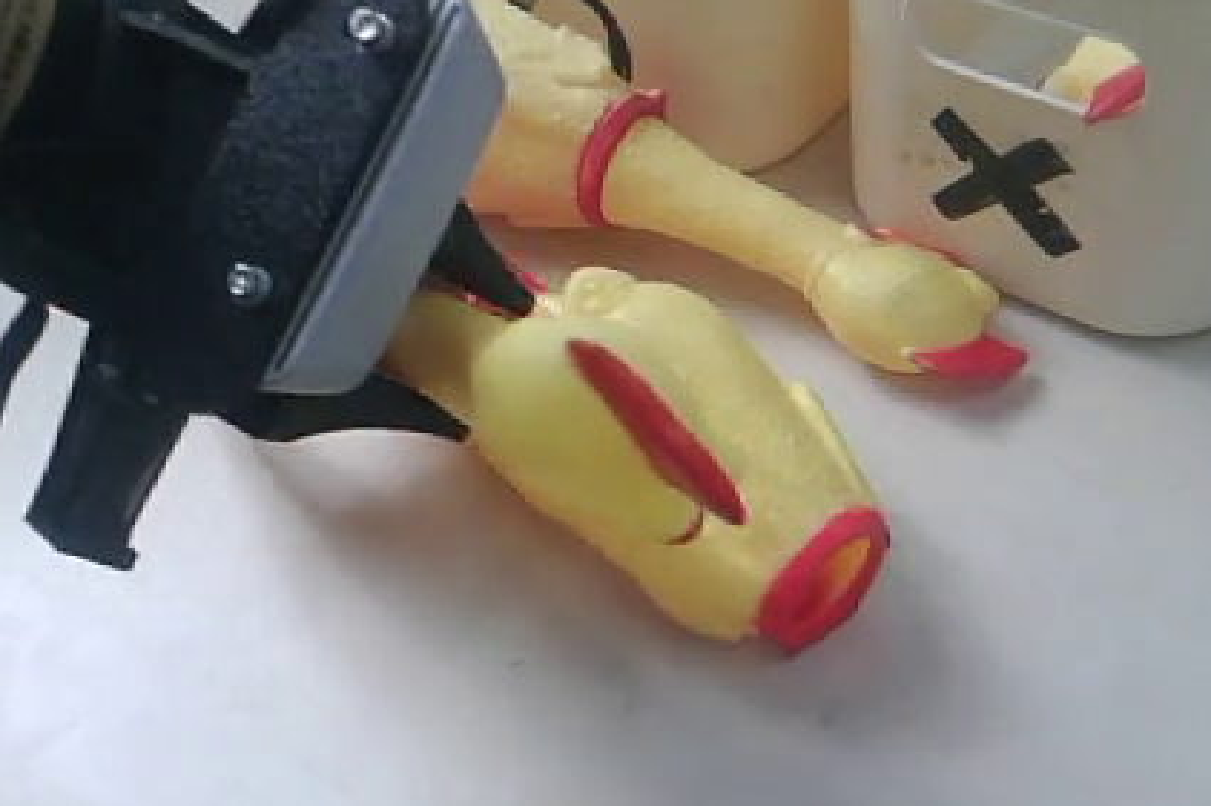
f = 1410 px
How much distance separates the camera from the whole rubber chicken near <693, 466>?
Answer: Maybe 38.2 cm.
width of the whole rubber chicken near <693, 466>?
Answer: I'd say 7.7 cm.
